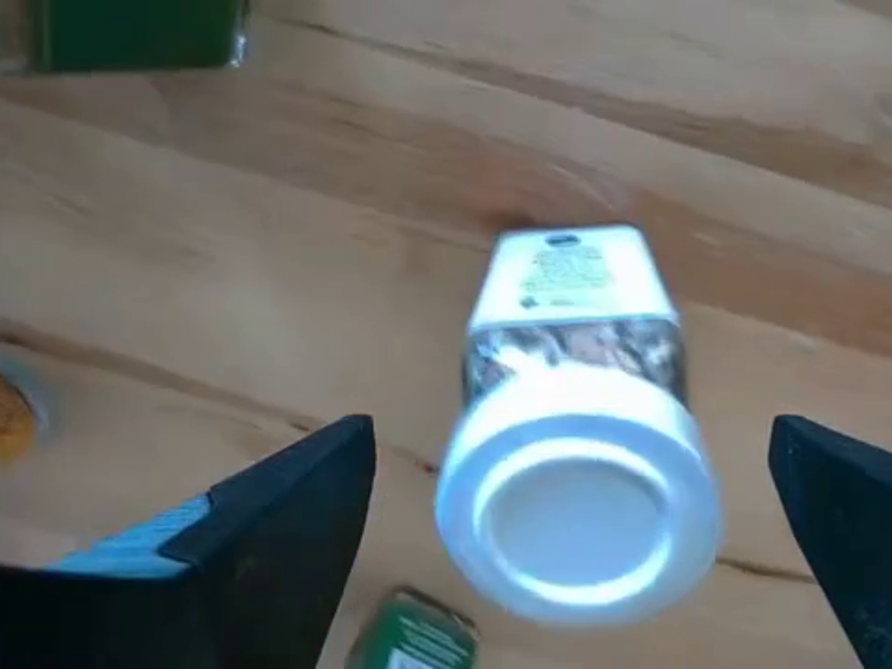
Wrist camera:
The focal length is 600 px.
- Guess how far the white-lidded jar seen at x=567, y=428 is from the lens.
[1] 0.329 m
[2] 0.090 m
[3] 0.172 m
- 2
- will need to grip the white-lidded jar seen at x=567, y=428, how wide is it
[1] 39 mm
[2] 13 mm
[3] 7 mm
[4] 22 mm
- 1
